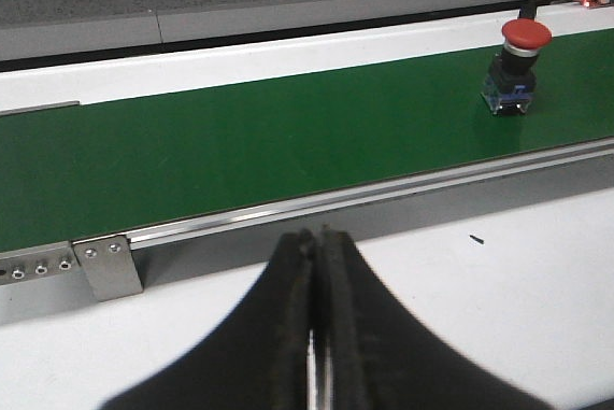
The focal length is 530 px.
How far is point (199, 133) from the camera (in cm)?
43.2
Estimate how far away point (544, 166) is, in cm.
43.9
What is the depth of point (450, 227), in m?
0.454
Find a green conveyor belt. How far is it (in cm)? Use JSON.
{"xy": [99, 169], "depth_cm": 40.0}
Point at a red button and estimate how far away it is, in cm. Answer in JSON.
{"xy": [526, 34], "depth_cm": 41.6}
